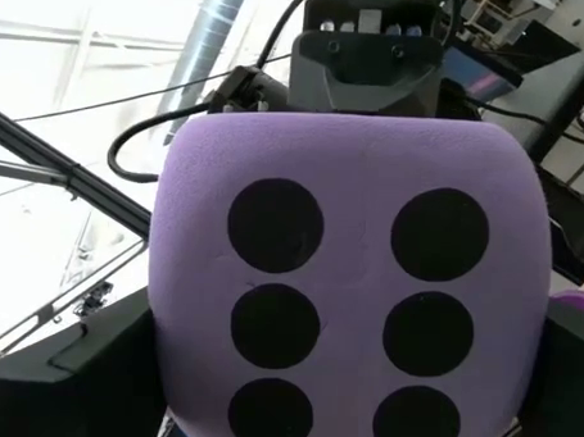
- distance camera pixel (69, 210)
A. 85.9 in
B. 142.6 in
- B.
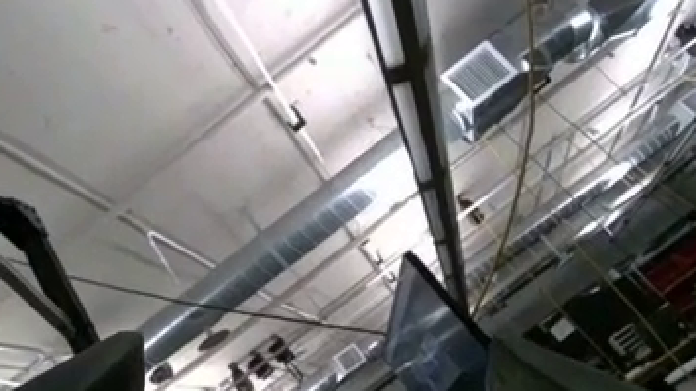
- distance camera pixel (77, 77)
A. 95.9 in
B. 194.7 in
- A.
